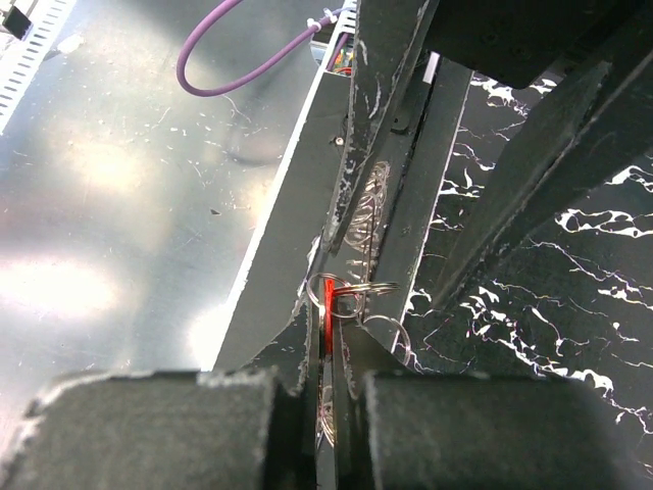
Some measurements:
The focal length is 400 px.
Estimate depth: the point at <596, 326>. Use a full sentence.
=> The point at <596, 326> has a depth from the camera of 379 mm.
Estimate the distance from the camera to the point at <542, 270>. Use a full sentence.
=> The camera is separated from the point at <542, 270> by 395 mm.
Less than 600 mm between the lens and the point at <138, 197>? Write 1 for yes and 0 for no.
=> 1
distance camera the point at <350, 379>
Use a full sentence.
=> The point at <350, 379> sits 77 mm from the camera.
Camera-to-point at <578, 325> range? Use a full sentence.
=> The point at <578, 325> lies at roughly 380 mm from the camera.
